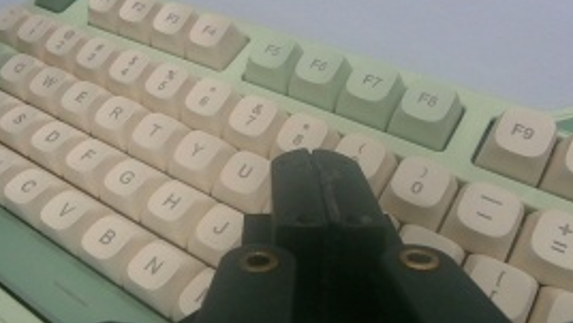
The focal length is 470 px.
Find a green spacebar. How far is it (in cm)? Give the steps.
Location: (56, 283)
Endpoints: (30, 305), (66, 252)
Apparent span = sqrt((66 - 30)^2 + (305 - 252)^2) = 64 px
Actual span: about 1.7 cm
Distance from the camera = focal length * actual span / apparent span = 470 * 1.7 / 64 = 12.5 cm
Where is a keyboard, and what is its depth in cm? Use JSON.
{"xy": [58, 176], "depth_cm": 16.0}
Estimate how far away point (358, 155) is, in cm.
13.5
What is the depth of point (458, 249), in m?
0.12
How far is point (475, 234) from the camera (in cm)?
11.9
